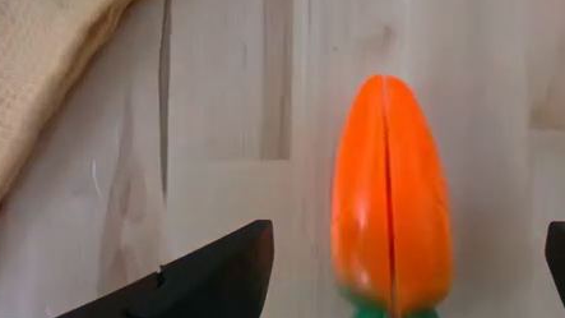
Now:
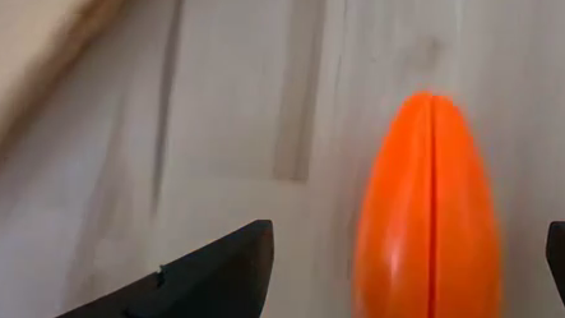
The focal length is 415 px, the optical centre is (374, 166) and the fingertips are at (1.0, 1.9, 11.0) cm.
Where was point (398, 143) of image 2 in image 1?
[359, 120]
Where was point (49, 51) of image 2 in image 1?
[63, 70]
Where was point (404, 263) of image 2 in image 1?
[369, 221]
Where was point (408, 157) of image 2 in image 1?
[367, 132]
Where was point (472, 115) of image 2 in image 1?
[421, 90]
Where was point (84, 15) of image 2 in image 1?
[89, 37]
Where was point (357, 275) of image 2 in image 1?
[334, 233]
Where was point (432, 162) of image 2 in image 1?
[386, 136]
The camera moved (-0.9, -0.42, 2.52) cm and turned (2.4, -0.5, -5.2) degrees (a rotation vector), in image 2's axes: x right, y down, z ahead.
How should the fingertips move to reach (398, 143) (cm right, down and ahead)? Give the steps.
Same point in image 1: (359, 120)
Lens distortion: small
Without the rotation = (359, 120) rotated by (-2.4, 0.5, 5.2) degrees = (366, 137)
Disparity in x = 366 − 398 = -32 px
Pixels from centre = 366 − 374 = -8 px
Depth = (focal length × move right − pixels from centre × move ahead) ÷ disparity = (415 × (-0.9) − (-8) × 2.52) ÷ (-32) = (-373.5 − (-20.16)) ÷ (-32) = -353.34 ÷ (-32) = 11.0 cm
Right of the camera = (x − centre x) × depth ÷ focal length = (398 − 374) × 11.0 ÷ 415 = 0.6 cm
Down from the camera = (y − centre y) × depth ÷ focal length = (143 − 166) × 11.0 ÷ 415 = -0.6 cm
Offset = (right, down, depth) − fingertips = (0.6, -0.6, 11.0) − (1.0, 1.9, 11.0) = (-0.4, -2.5, 0.0) cm
Between the fingers? no
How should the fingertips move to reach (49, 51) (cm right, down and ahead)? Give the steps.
Same point in image 1: (63, 70)
Lens distortion: small
Without the rotation = (63, 70) rotated by (-2.4, 0.5, 5.2) degrees = (81, 62)
Disparity in x = 81 − 49 = 32 px
Pixels from centre = 81 − 374 = -293 px
Depth = (focal length × move right − pixels from centre × move ahead) ÷ disparity = (415 × (-0.9) − (-293) × 2.52) ÷ 32 = (-373.5 − (-738.36)) ÷ 32 = 364.86 ÷ 32 = 11.4 cm
Right of the camera ≈ -9.1 cm
Down from the camera ≈ -3.2 cm
Offset = (right, down, depth) − fingertips = (-9.1, -3.2, 11.4) − (1.0, 1.9, 11.0) = (-10.1, -5.1, 0.4) cm
Between the fingers? no
